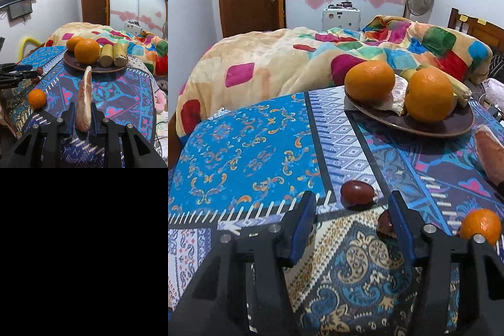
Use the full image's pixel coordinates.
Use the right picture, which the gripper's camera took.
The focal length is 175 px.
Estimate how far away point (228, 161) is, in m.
0.159
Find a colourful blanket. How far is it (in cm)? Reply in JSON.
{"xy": [301, 50], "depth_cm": 46.4}
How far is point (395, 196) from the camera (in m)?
0.109
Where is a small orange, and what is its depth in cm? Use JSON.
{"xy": [481, 226], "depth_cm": 9.1}
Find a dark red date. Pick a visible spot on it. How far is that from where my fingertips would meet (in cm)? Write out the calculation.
Where the fingertips would meet: at (352, 196), depth ≈ 13.1 cm
Dark red date: at (357, 192), depth ≈ 12.9 cm
Forward = object depth − fingertip depth = 12.9 − 13.1 = -0.2 cm
Right of the fingertips ≈ 0.4 cm
Down from the fingertips ≈ -0.3 cm
Straight-line distance = √(forward² + right² + down²) = √((-0.2)² + 0.4² + (-0.3)²) = 0.5 cm
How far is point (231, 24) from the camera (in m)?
1.479
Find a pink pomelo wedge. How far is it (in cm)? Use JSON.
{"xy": [502, 158], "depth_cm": 13.4}
